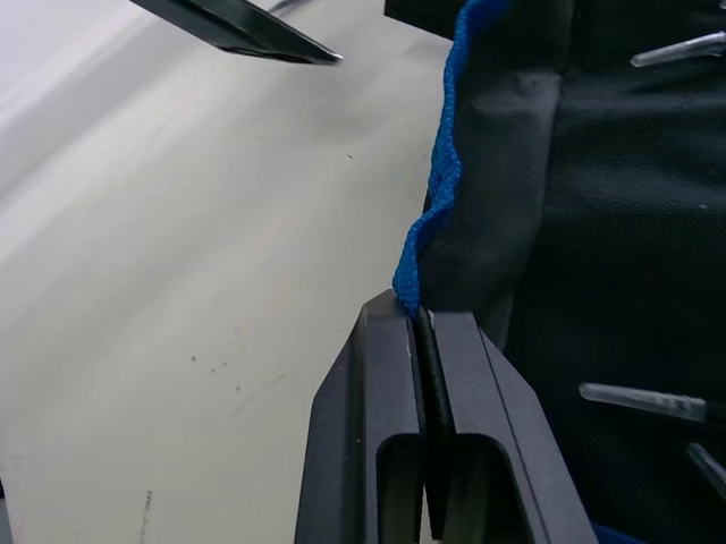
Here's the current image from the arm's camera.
**What's the range from the camera to the surface at (459, 432)?**
Estimated at 5.9 cm.

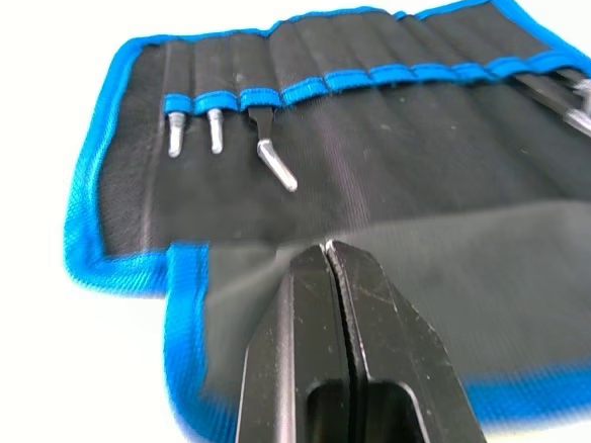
**What's the range from the camera to the surface at (244, 114)?**
Estimated at 15.3 cm.

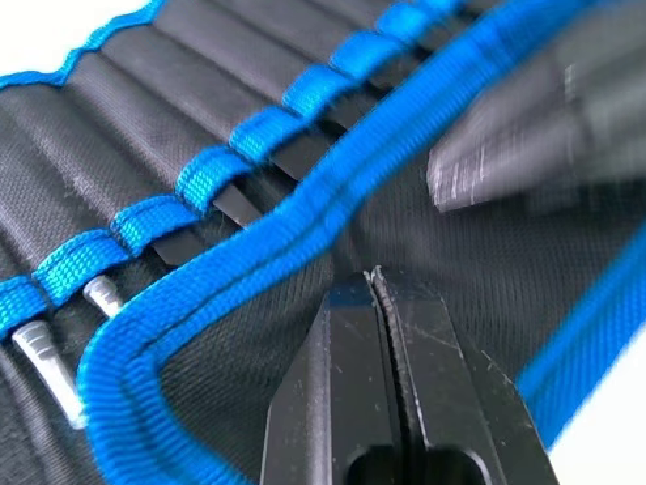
**What's the range from the camera to the surface at (220, 303)?**
Estimated at 9.2 cm.

